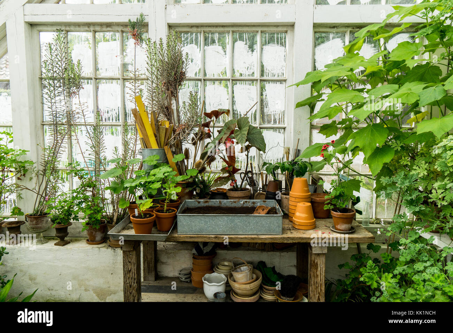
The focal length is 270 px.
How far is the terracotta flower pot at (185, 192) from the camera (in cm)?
196.4
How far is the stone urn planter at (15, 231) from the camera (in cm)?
231.6
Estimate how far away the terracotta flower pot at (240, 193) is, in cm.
195.3
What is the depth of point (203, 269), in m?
2.154
